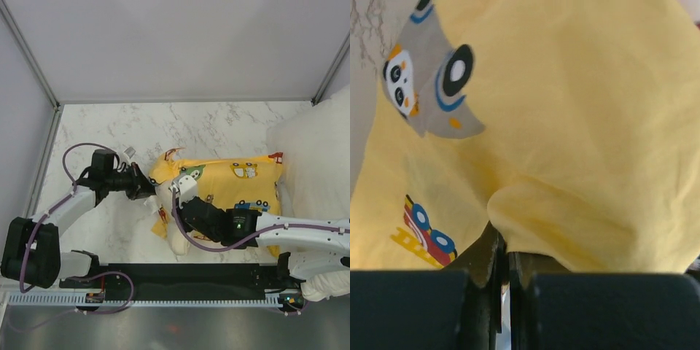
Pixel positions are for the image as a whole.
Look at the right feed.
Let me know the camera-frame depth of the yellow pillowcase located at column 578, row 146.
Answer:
5.9 inches
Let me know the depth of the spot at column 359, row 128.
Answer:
7.7 inches
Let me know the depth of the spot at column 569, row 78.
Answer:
5.9 inches
